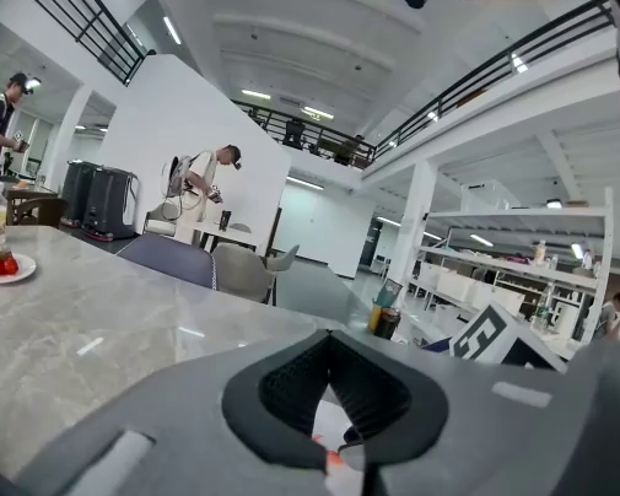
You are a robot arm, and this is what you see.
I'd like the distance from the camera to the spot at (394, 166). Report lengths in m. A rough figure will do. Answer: 2.9 meters.
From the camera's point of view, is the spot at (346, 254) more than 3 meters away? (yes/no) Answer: Yes.
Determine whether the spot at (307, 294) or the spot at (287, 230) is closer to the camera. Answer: The spot at (307, 294).
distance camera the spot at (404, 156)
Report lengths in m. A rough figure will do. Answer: 2.6 meters.
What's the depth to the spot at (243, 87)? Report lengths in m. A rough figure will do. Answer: 6.0 meters.
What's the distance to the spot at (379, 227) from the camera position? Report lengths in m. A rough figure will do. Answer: 5.6 meters.
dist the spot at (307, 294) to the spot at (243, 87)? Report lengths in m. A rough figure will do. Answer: 8.3 meters.
